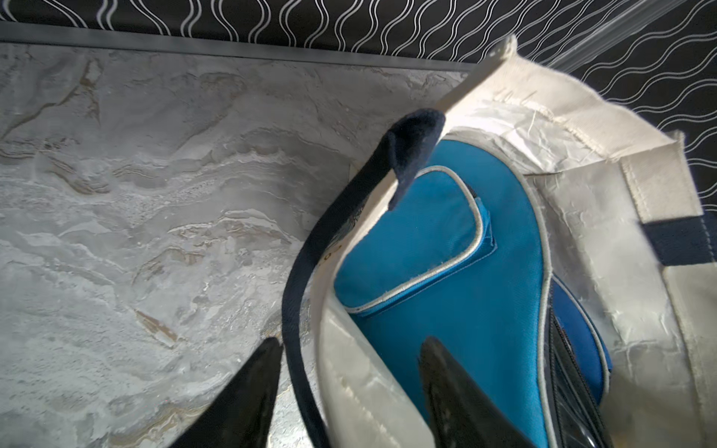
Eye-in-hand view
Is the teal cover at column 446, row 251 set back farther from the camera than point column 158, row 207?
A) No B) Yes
A
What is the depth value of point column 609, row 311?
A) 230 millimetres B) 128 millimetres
A
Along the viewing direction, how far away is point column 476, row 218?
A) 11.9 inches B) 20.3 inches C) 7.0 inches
C
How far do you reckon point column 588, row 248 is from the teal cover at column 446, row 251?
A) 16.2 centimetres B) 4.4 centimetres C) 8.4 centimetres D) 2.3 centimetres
A
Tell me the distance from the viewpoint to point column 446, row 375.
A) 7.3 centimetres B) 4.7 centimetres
A
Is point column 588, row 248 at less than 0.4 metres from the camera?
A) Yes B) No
A
